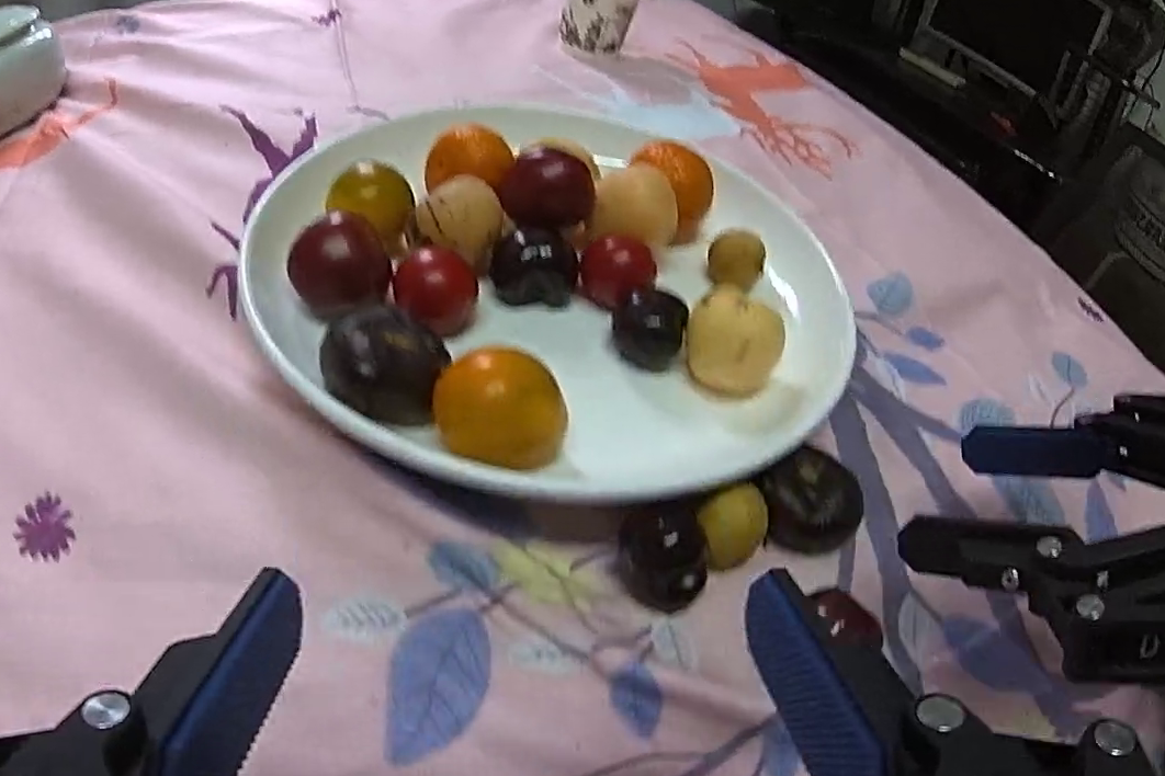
Query: Before I do anything, I need to know how wide the dark fruit at pixel (x=652, y=319) is. Report lengths in centimeters.
Result: 2.9 centimetres
